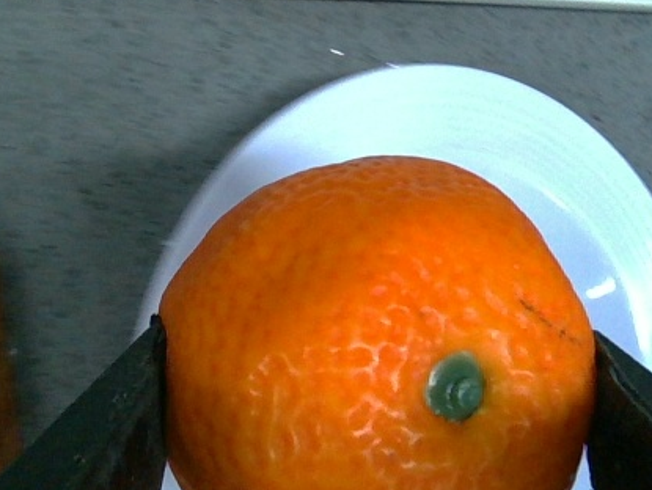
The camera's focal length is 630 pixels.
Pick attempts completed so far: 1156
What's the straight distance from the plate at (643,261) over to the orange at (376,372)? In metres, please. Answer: 0.200
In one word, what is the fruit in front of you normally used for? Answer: Eating
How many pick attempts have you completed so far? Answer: 1156 pick attempts
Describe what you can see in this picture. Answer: A bright orange citrus fruit with a green stem end is between dark gripper fingers, above a white plate on a grey surface.
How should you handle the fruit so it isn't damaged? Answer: Hold it gently but securely, so you don't crush it or break its skin.
